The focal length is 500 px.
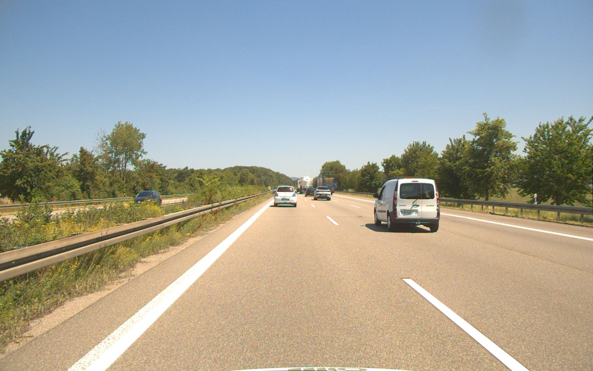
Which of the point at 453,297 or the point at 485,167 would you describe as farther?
the point at 485,167

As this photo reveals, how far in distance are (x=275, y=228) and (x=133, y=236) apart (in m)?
8.85

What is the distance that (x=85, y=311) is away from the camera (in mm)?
6157

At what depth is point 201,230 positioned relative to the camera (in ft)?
55.0

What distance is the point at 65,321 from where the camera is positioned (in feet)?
18.8

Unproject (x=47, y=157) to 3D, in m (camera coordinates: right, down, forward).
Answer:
(-26.46, -2.44, 51.97)

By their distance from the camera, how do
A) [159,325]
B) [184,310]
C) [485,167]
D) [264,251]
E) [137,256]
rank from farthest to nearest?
[485,167] > [264,251] > [137,256] > [184,310] > [159,325]

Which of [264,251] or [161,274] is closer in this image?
[161,274]

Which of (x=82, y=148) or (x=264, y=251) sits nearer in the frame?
(x=264, y=251)

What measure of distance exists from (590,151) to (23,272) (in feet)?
116

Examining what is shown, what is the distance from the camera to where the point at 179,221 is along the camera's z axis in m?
14.3

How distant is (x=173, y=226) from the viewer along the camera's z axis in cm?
1379

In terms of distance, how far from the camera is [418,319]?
5.81 metres

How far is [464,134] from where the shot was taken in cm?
5117

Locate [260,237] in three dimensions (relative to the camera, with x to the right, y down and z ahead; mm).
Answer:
(-1232, 1582, 15064)

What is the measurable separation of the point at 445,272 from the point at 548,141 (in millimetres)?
29347

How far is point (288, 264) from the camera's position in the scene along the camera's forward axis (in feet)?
32.6

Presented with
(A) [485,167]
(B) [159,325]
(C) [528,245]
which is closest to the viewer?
(B) [159,325]

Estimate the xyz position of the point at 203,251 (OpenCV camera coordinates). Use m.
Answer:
(-2.28, 1.54, 11.60)

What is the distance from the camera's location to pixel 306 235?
52.1 ft

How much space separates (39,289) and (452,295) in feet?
18.2

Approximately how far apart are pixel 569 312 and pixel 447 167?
4770 centimetres

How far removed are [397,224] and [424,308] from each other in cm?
1046
